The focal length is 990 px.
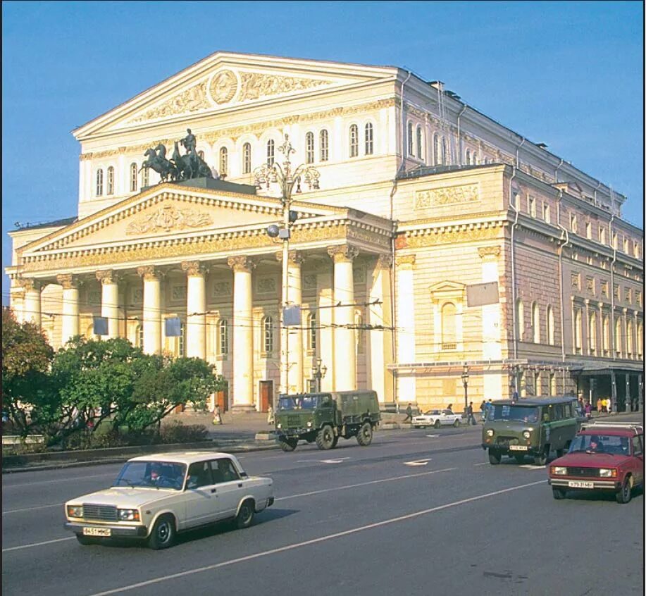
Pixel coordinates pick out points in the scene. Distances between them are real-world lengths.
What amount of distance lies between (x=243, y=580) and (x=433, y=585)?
7.21 ft

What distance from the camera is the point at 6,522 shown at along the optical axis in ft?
55.5

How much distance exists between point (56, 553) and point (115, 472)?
15057mm

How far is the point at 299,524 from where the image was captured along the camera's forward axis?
16.2 metres

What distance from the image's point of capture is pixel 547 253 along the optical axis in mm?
67812

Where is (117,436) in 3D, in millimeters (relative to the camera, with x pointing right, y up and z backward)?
(-7869, -5314, -37844)

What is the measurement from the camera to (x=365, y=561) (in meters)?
12.6

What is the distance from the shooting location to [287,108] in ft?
239

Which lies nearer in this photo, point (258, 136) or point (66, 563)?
point (66, 563)

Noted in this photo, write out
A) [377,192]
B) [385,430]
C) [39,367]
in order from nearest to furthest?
[39,367]
[385,430]
[377,192]

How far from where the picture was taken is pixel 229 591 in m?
10.9

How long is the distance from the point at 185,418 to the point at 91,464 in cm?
3484

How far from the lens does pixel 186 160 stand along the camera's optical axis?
6931 cm

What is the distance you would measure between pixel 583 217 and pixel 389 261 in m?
19.3

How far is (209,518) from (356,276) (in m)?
52.6

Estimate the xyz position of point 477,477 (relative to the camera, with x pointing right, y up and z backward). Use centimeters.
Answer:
(380, -440, -2420)

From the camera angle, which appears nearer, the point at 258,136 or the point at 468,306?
the point at 468,306

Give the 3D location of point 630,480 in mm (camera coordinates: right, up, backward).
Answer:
(5948, -3518, -19047)

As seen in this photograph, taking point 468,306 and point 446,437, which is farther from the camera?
point 468,306

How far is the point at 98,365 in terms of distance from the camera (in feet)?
123

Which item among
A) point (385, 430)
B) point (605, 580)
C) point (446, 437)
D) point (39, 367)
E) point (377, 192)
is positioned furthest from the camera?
point (377, 192)

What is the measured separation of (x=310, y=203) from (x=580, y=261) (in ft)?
75.7

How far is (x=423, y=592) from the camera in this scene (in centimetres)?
1080
